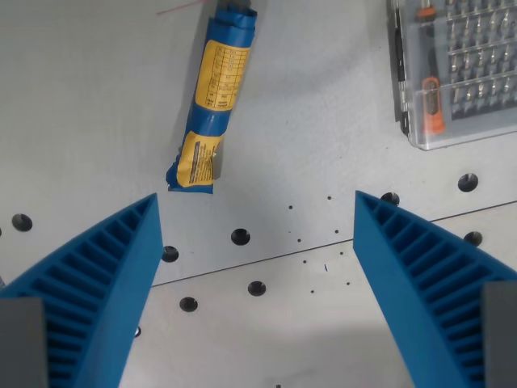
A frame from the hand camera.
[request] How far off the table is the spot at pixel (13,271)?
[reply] approx. 0 mm
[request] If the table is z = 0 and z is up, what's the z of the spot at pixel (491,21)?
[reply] approx. 16 mm
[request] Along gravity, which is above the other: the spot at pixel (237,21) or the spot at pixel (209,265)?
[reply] the spot at pixel (237,21)
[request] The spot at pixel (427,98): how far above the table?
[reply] approx. 19 mm
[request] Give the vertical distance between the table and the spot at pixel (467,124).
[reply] approx. 19 mm
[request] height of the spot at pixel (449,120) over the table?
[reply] approx. 20 mm
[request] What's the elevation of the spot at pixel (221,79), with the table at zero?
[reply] approx. 36 mm
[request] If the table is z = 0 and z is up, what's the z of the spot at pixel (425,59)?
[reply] approx. 17 mm
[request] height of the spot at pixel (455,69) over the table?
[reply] approx. 17 mm
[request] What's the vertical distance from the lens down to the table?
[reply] approx. 400 mm
